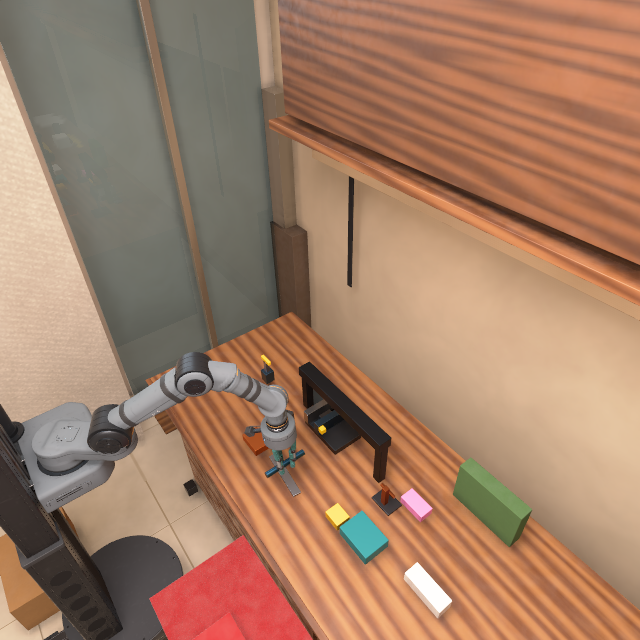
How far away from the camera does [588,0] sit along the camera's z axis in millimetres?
842

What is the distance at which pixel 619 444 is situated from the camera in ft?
5.452

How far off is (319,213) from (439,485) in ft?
4.855

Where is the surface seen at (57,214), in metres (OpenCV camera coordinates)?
(-0.970, -0.390, 1.862)

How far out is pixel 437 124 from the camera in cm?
119.9

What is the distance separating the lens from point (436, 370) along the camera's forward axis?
7.567ft

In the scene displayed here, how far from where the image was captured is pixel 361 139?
1.440 meters

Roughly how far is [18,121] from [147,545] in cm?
162.3

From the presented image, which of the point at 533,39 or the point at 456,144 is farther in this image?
the point at 456,144

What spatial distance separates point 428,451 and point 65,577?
119.2 cm

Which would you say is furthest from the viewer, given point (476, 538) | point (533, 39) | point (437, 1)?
point (476, 538)

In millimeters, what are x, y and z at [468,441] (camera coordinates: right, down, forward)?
(685, 560, 2325)

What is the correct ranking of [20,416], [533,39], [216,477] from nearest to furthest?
[533,39] → [216,477] → [20,416]

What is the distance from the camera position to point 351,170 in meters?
1.750

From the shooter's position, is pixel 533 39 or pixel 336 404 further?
pixel 336 404

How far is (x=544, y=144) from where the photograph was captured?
1004 mm

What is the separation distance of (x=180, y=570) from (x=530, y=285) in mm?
1667

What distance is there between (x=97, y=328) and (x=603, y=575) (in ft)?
7.537

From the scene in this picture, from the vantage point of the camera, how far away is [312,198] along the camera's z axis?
257.3 cm

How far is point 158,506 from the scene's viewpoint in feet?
7.963

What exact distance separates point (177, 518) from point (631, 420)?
193.4cm

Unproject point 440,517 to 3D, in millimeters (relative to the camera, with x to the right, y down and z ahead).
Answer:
(374, 613, 1566)

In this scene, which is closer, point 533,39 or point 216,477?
point 533,39
